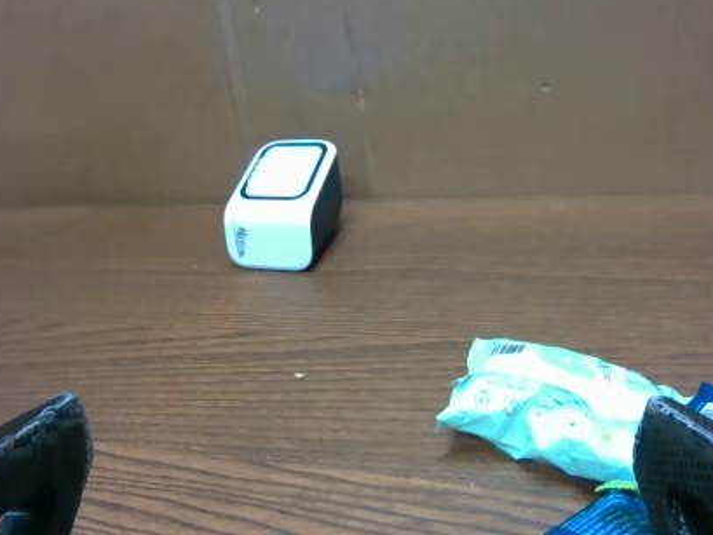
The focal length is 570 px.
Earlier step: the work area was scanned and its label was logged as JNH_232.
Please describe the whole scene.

A wood-grain tabletop stands against a plain brownish backdrop, with a small white and dark block towards the back. A crinkled pale green packet lies at the lower right, next to something blue. Dark gripper fingers show at the lower left and lower right edges.

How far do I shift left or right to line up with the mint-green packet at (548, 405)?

Right 101mm.

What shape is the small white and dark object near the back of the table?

A block with rounded corners

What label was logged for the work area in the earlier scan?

The label logged for the work area was JNH_232.

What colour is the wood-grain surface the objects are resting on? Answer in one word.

Brown

